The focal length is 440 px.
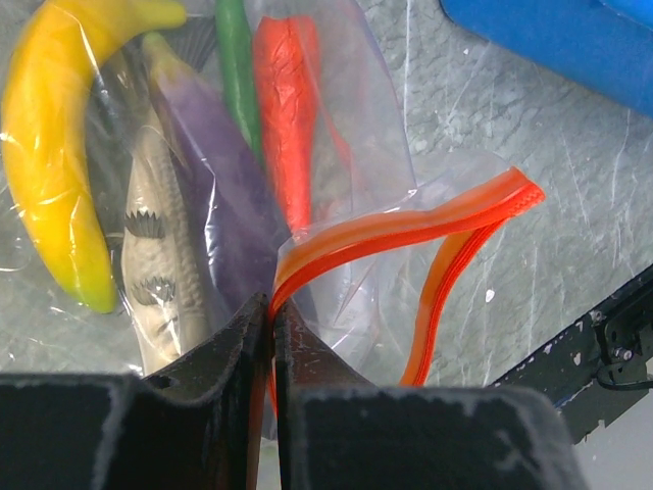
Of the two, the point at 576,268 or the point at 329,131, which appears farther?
the point at 576,268

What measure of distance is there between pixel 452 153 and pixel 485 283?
0.105m

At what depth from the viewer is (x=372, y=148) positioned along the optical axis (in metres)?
0.291

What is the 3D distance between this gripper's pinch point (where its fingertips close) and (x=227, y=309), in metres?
0.084

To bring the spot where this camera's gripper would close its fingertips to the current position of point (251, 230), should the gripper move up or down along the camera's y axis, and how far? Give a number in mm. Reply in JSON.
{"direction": "up", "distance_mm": 26}

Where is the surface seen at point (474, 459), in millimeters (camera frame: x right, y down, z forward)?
(10, 15, 31)

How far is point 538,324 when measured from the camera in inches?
15.13

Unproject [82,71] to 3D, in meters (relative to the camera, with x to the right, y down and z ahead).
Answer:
(-0.106, -0.075, 0.182)

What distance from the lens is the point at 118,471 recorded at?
0.097 ft

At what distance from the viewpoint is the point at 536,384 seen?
1.286ft

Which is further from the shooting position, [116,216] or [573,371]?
[573,371]

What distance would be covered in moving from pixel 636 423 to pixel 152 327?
48.4 cm

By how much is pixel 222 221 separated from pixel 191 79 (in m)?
0.073

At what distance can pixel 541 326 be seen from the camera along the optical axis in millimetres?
386

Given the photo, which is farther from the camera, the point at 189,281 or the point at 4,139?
the point at 189,281

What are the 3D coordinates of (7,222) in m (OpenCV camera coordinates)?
(-0.159, -0.012, 0.205)

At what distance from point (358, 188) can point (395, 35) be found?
100 millimetres

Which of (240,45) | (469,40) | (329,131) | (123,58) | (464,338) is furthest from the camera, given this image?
(464,338)

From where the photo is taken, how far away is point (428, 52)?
29.9 centimetres

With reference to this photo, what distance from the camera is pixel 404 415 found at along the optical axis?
0.033 m

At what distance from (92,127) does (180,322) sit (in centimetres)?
11.0

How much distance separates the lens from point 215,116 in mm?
218

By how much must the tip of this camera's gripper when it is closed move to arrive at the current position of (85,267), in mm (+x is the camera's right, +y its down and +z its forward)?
(-93, -8, 46)

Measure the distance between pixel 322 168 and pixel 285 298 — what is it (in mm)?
160

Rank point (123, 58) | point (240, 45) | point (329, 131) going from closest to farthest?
point (123, 58)
point (240, 45)
point (329, 131)

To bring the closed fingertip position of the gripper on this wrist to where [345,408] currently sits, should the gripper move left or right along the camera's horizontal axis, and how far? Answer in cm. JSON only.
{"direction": "right", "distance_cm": 2.0}

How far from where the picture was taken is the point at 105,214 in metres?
0.225
